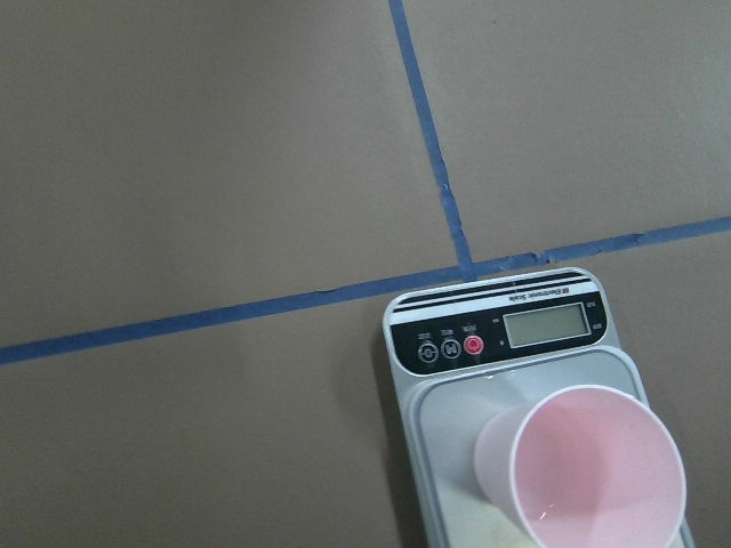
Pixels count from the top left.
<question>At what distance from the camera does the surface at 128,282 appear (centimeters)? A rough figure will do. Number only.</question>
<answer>33</answer>
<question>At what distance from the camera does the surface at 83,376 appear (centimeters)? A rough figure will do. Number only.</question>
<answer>32</answer>
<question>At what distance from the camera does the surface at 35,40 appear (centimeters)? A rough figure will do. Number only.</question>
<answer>36</answer>
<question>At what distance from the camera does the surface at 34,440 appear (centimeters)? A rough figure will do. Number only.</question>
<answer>31</answer>
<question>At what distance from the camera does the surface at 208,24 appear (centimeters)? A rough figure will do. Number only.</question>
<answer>38</answer>
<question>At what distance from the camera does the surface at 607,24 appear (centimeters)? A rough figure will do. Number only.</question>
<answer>42</answer>
